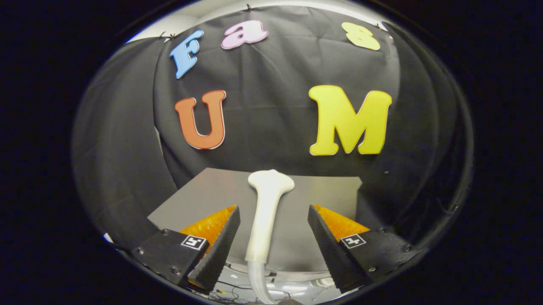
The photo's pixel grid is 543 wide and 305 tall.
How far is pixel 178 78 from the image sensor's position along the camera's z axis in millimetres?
414

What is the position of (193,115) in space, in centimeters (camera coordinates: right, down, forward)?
(-35.7, -19.4, 49.2)

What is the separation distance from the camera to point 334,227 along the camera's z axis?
0.093 m

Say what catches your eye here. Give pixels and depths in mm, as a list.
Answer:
- steamer (266, 212): 219 mm
- grey table (322, 192): 316 mm

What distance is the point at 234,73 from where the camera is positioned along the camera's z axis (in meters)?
0.418

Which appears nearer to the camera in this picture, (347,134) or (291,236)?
(291,236)

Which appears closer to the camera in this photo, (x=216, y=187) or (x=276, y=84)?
(x=216, y=187)

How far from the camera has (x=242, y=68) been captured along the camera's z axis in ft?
1.341

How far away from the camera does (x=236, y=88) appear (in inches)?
17.53

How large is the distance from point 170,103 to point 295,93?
57.8 centimetres

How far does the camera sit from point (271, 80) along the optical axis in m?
0.427

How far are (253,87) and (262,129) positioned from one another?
0.626 ft

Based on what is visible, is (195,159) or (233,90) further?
(195,159)

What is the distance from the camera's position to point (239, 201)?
27.0cm

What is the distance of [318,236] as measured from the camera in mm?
101

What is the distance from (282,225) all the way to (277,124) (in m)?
0.394

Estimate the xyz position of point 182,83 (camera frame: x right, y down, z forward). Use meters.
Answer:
(-0.430, -0.375, 0.429)

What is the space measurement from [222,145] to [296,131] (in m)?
0.305
